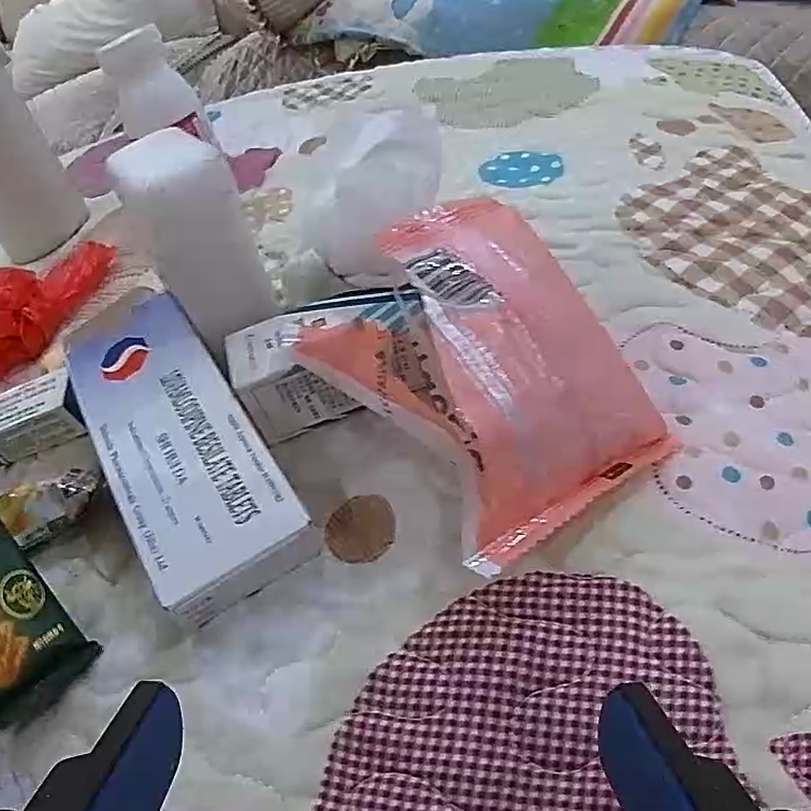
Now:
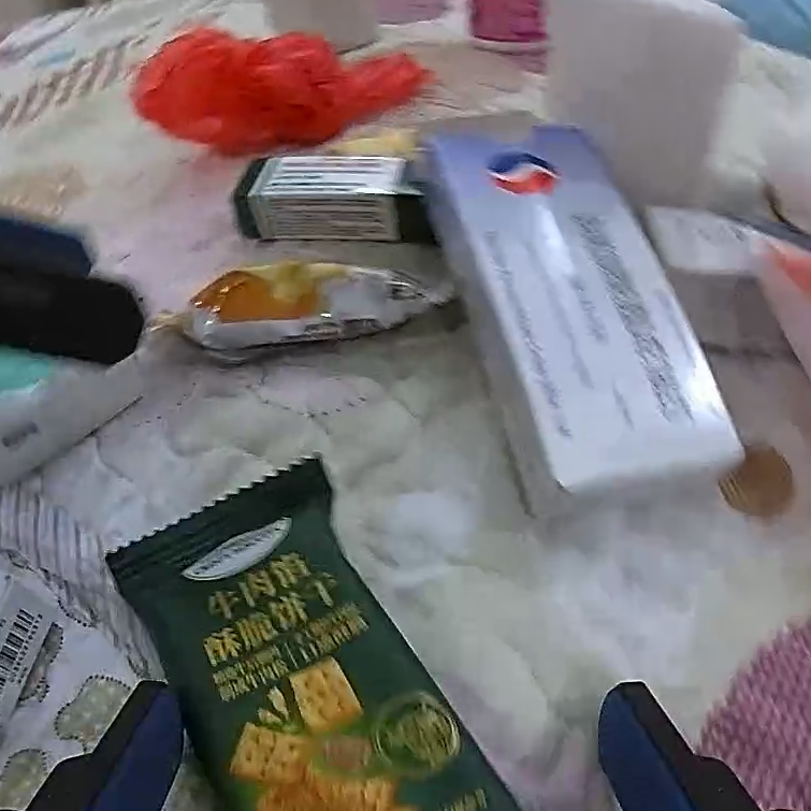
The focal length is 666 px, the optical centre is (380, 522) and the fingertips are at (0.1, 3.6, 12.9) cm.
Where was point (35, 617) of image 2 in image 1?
out of view
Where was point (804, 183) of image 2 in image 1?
[334, 250]
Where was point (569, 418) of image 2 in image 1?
[164, 554]
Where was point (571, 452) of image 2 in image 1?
[169, 580]
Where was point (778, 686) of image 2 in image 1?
[392, 697]
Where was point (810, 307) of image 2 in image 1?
[336, 372]
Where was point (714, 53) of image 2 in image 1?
[209, 198]
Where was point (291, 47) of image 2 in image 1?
out of view
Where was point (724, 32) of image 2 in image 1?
[210, 175]
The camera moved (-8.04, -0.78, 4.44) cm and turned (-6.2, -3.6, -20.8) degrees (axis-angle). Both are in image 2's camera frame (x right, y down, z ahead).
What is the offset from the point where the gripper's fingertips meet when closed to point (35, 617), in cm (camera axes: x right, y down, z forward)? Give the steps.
Same point in image 1: out of view, so can't triangulate
Estimated depth ≈ 12.9 cm
Right of the camera ≈ -7.4 cm
Down from the camera ≈ 2.0 cm
Offset = (right, down, depth) - fingertips = (-7.4, 2.0, 12.9) - (0.1, 3.6, 12.9) = (-7.5, -1.6, 0.0) cm
Is that point where the fingertips would close? no
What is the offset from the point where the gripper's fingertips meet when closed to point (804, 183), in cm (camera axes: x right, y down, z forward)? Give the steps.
Same point in image 1: (334, 250)
Lens distortion: too large to triangulate
Estimated depth ≈ 13.4 cm
Right of the camera ≈ 11.4 cm
Down from the camera ≈ -9.1 cm
Offset = (right, down, depth) - fingertips = (11.4, -9.1, 13.4) - (0.1, 3.6, 12.9) = (11.3, -12.7, 0.5) cm
Is that point where the fingertips would close? no
